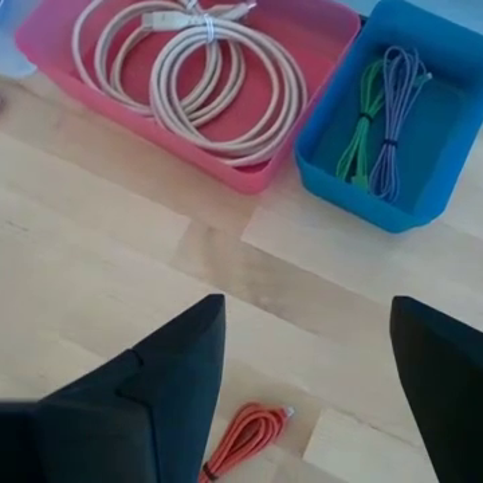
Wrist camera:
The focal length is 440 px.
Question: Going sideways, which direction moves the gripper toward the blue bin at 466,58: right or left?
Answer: right

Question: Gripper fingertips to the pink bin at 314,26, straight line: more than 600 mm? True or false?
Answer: false

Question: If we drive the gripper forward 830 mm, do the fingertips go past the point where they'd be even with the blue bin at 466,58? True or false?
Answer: true

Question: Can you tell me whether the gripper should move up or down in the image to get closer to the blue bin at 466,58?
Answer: up

